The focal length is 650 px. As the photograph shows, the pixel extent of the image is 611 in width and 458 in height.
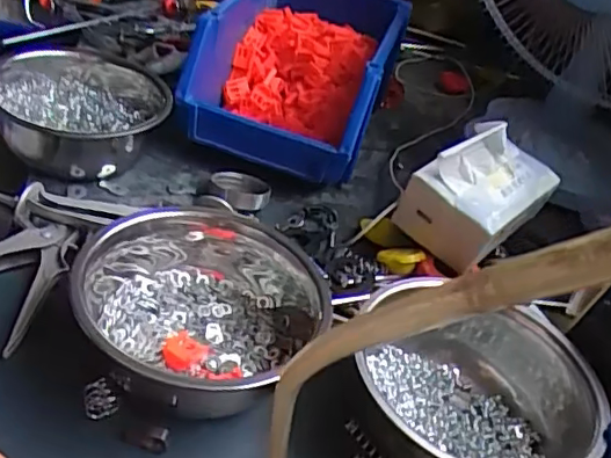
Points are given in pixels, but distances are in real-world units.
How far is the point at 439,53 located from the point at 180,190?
647 millimetres

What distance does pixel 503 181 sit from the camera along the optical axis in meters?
0.624

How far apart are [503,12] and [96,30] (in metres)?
0.556

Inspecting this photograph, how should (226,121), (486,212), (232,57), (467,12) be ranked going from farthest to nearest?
(467,12) > (232,57) > (226,121) > (486,212)

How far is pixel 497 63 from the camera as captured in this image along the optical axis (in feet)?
3.631

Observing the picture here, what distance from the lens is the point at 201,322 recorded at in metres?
0.535

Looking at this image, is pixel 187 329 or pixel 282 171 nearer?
pixel 187 329

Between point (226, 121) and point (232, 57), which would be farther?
point (232, 57)

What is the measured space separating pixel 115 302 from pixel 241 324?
4.18 inches

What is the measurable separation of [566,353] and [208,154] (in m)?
0.423

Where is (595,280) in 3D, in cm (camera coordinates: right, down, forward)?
(5.1, 0.9, 11.8)

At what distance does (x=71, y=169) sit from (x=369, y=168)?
0.362 metres

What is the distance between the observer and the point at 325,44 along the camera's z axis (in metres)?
0.845

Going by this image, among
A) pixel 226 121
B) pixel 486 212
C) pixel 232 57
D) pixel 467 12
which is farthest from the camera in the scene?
pixel 467 12

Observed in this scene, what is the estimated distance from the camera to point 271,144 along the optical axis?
716 millimetres

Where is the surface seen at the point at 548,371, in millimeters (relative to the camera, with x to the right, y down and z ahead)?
(193, 113, 526)

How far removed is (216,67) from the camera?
2.991ft

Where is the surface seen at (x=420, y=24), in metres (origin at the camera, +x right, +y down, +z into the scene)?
(0.226, -0.403, 1.312)

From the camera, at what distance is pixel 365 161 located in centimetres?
83.5

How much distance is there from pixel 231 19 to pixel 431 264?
41.6 cm

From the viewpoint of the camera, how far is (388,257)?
64.1 centimetres

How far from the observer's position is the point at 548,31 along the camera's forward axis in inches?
32.08

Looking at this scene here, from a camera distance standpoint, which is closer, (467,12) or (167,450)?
(167,450)
